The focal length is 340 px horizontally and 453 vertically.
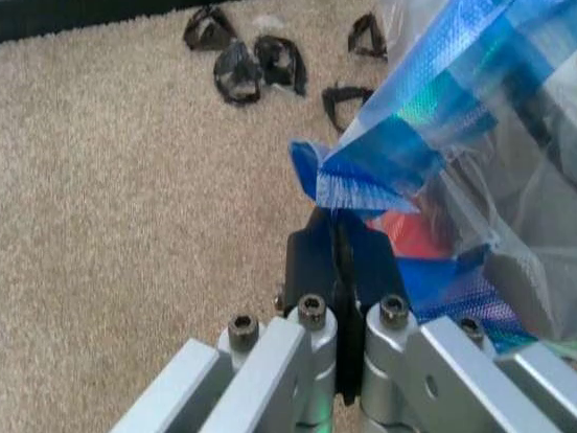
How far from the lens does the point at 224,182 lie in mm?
385

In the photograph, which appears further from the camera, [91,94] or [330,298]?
[91,94]

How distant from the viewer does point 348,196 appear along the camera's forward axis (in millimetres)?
124

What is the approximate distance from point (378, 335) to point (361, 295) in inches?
0.50

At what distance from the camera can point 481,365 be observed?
67 mm

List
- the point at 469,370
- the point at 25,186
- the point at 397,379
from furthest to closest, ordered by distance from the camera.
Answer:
the point at 25,186 > the point at 397,379 > the point at 469,370

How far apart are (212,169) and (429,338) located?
1.119ft

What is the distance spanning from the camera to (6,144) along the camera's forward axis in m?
0.400

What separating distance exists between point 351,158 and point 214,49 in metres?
0.359

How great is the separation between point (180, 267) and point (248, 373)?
305 millimetres

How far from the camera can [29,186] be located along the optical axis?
0.385 m

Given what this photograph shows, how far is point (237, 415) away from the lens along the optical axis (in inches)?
2.47

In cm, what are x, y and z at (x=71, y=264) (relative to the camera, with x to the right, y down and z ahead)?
(-22.3, 3.7, 35.9)

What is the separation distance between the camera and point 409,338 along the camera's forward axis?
3.15 inches

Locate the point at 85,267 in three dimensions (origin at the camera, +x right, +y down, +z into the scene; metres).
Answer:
(-0.209, 0.039, 0.358)

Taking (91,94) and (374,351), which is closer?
(374,351)

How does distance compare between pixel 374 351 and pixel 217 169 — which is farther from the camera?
pixel 217 169

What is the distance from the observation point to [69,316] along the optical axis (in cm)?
34.4

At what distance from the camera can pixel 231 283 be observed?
353mm

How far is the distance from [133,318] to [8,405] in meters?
0.119

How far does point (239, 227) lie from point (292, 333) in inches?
11.62

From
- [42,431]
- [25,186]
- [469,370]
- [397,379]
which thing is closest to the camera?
[469,370]

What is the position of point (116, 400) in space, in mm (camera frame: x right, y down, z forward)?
(-159, 128, 322)
